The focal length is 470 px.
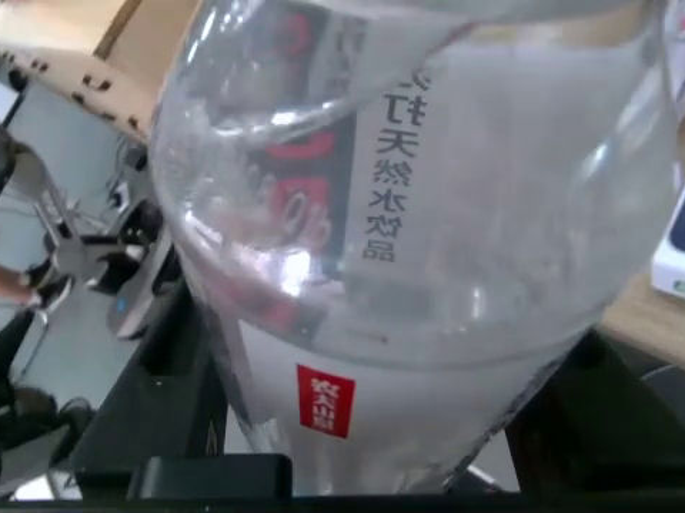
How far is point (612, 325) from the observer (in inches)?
15.45

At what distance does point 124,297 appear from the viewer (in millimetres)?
1599

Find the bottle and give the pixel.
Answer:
(425, 257)

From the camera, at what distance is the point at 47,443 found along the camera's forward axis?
502 millimetres

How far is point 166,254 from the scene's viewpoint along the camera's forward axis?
1.54 m

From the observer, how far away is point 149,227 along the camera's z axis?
172.1 cm

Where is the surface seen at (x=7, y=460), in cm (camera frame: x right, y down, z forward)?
(-35.7, 21.9, 46.6)

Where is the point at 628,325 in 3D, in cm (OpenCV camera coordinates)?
(23.0, 5.6, 38.8)

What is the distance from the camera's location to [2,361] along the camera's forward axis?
47.7 cm

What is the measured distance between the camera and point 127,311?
1571 mm

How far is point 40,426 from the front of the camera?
49.8 centimetres
